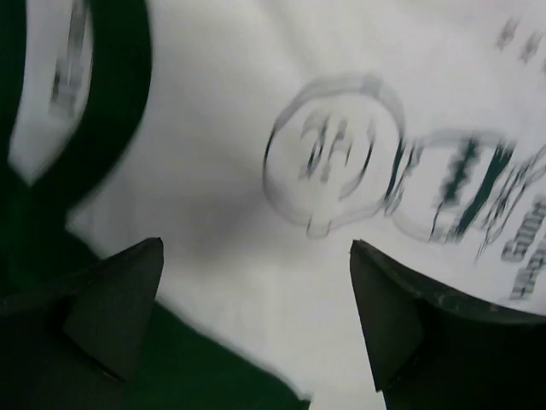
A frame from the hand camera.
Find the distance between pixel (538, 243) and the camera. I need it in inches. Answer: About 11.5 inches
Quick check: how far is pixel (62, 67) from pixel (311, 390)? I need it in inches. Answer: About 12.4 inches
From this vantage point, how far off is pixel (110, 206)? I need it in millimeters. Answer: About 184 millimeters
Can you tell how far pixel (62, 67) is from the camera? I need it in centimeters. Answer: About 14.7 centimeters
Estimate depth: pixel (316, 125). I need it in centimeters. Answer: About 18.9 centimeters
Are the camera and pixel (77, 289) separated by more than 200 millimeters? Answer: No
